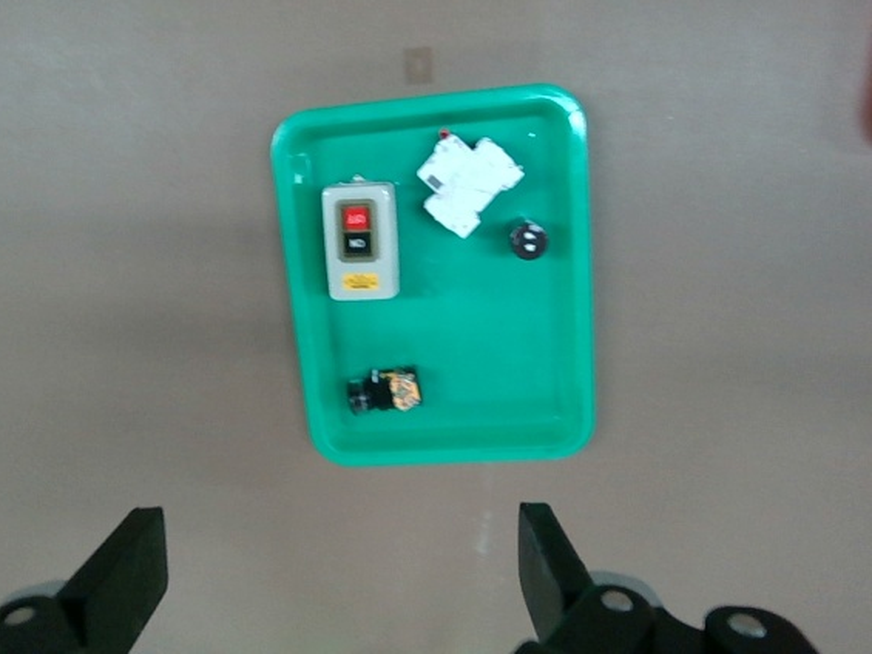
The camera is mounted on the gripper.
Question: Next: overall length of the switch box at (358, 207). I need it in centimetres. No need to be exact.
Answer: 10 centimetres

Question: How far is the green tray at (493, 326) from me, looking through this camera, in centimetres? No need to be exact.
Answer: 56 centimetres

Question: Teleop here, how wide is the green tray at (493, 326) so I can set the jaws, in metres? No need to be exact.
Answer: 0.26 metres

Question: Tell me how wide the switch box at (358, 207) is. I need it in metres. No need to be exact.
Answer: 0.06 metres

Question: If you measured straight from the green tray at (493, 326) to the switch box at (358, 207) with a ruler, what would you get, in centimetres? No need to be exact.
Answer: 17 centimetres

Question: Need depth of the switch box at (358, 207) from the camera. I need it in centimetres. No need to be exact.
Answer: 50 centimetres

